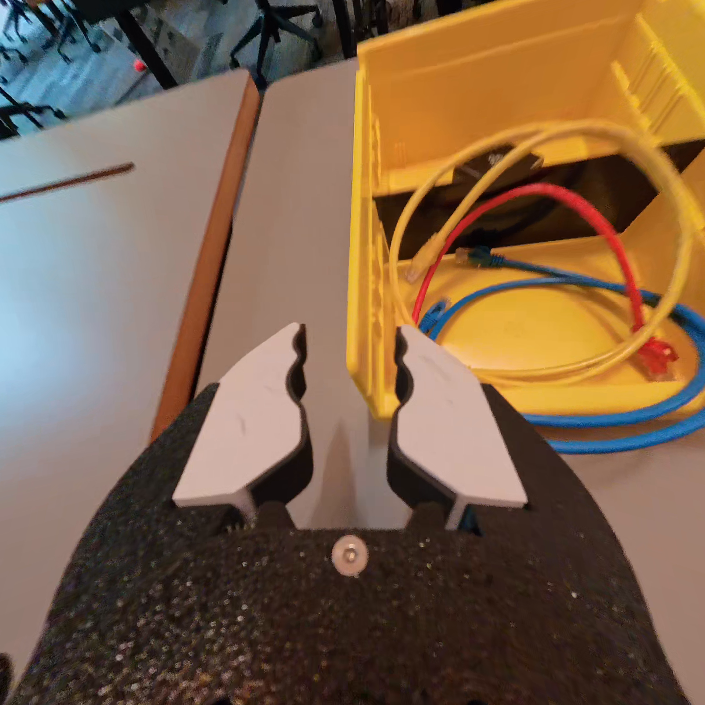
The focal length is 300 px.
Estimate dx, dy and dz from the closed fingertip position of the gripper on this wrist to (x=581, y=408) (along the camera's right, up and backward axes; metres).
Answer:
(0.123, -0.041, -0.015)

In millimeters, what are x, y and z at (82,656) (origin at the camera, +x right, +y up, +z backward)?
(-37, -42, -41)

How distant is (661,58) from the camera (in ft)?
0.651

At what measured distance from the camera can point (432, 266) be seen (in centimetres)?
22.9

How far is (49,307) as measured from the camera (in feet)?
1.126

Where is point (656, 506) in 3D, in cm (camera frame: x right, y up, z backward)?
(18.0, -9.1, -17.5)

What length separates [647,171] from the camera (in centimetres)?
17.4

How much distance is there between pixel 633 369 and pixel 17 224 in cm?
74.3

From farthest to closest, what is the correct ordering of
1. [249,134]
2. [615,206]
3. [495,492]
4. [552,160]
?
[249,134], [552,160], [615,206], [495,492]

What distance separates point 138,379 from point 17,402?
0.146 meters

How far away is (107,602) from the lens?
4.7 cm

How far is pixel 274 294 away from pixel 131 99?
3.155m

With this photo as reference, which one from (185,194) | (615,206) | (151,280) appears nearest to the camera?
(615,206)

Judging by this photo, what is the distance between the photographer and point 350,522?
0.210m

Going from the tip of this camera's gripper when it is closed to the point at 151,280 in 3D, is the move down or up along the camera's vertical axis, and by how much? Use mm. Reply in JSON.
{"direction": "up", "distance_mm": 67}

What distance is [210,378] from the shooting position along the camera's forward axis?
28.2cm

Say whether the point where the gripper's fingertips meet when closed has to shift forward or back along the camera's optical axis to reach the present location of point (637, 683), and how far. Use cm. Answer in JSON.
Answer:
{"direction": "back", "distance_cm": 10.4}

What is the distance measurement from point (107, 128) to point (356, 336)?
0.619 metres

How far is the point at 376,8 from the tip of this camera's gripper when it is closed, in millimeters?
1903

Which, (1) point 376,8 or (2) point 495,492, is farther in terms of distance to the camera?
(1) point 376,8

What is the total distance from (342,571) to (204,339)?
12.08 inches

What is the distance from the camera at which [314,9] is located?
1.914 meters

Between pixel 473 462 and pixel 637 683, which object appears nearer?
pixel 637 683

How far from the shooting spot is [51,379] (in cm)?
30.0

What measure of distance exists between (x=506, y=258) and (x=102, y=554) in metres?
0.291

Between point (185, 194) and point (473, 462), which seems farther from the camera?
point (185, 194)

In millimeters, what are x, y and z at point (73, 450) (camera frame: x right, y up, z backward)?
(-247, -86, -261)
